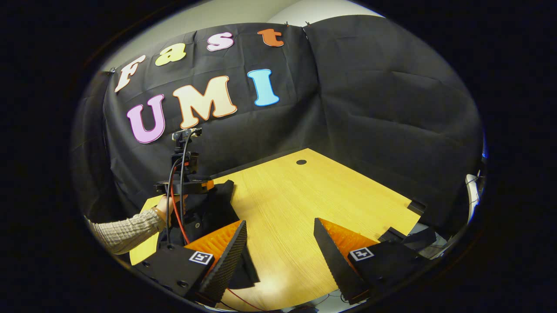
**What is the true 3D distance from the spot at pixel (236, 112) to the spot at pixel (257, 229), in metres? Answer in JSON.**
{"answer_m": 0.723}

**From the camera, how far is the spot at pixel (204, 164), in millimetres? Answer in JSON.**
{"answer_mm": 809}

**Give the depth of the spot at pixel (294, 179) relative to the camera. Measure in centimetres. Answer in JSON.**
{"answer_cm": 56.4}

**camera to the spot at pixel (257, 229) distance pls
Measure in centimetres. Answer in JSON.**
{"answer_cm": 35.7}

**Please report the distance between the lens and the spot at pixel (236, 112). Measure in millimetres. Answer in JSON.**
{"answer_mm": 768}

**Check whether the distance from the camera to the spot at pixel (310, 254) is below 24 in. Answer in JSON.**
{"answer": true}

